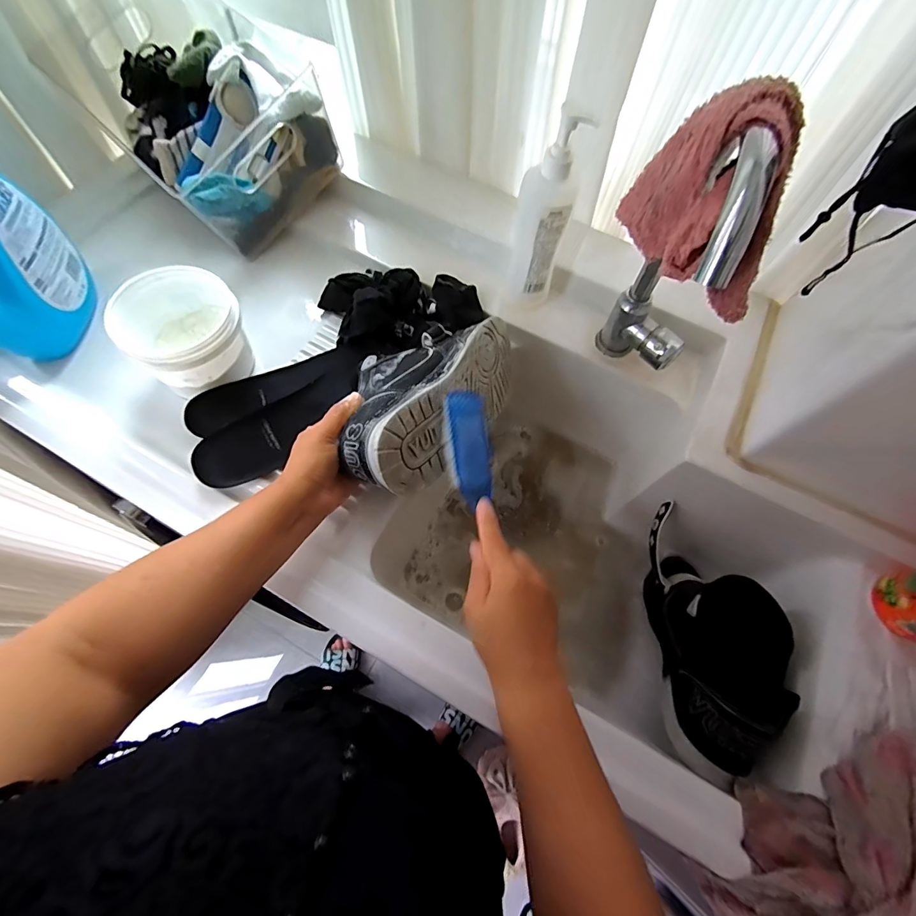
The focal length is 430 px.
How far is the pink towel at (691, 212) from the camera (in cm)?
33.4
